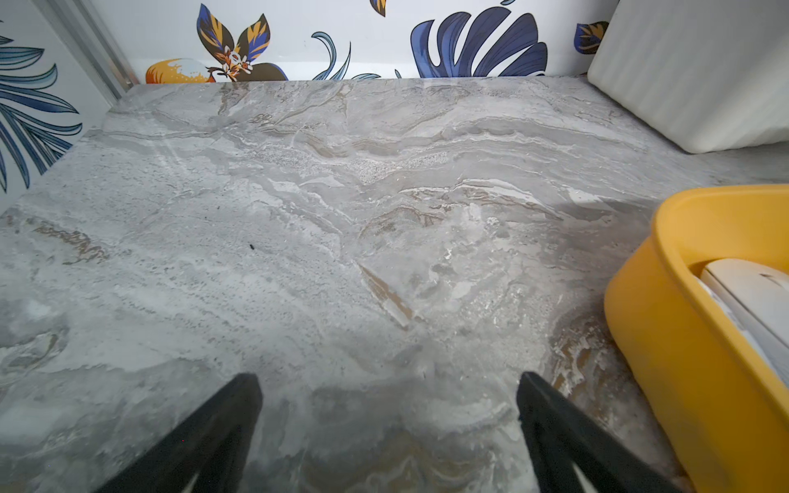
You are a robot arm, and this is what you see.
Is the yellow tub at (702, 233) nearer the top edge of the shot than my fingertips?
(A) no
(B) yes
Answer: (B) yes
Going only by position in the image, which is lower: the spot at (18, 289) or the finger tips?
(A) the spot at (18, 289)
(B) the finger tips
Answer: (B) the finger tips
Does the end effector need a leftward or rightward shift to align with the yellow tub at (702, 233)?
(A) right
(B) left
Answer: (A) right
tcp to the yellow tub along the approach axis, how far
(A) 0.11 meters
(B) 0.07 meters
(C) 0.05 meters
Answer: (B) 0.07 meters
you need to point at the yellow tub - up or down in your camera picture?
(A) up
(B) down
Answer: (A) up
